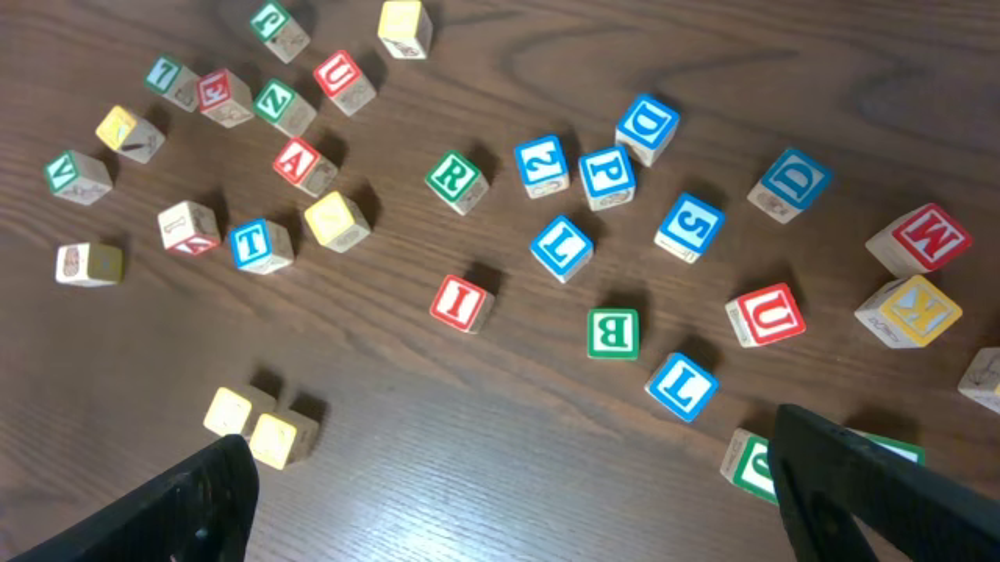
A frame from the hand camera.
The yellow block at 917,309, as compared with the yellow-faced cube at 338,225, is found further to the right in the image.
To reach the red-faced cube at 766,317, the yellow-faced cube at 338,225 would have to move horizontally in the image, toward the right.
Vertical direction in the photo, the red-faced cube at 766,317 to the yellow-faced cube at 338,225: up.
